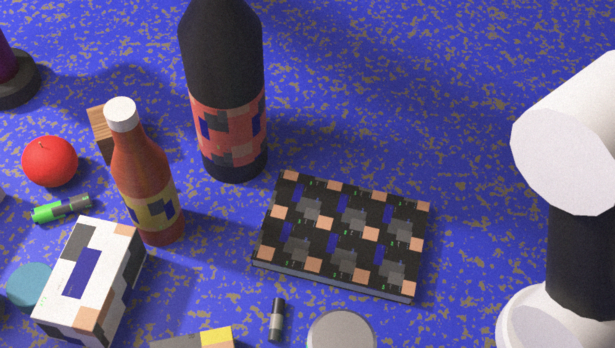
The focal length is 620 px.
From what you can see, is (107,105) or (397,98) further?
(397,98)

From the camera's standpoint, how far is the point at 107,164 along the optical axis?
82.5 cm

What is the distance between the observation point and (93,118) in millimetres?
799

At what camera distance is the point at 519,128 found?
1.582 feet

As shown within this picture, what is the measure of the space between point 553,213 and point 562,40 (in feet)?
1.777

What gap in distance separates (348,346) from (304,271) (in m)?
0.163

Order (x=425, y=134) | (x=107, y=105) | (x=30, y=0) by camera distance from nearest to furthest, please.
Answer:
(x=107, y=105)
(x=425, y=134)
(x=30, y=0)

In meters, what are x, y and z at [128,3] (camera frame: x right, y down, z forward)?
(-0.288, -0.273, 0.997)

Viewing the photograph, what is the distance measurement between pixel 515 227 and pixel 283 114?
0.347 metres

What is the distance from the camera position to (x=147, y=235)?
2.433ft

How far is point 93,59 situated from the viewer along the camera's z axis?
929 millimetres

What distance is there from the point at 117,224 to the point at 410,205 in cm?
35.5

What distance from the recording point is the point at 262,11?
0.996m

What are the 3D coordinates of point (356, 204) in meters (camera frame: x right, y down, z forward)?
(0.062, 0.038, 0.781)

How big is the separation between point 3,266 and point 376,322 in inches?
17.65

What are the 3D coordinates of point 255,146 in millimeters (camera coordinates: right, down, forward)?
(-64, -34, 768)

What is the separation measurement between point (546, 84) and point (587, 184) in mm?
515

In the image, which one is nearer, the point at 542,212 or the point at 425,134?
the point at 542,212

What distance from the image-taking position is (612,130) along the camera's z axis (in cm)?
42.8

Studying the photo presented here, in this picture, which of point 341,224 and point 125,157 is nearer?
point 125,157

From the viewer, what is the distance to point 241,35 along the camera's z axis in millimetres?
619

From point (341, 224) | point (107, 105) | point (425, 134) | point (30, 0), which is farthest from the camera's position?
point (30, 0)

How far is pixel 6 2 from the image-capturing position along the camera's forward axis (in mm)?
991
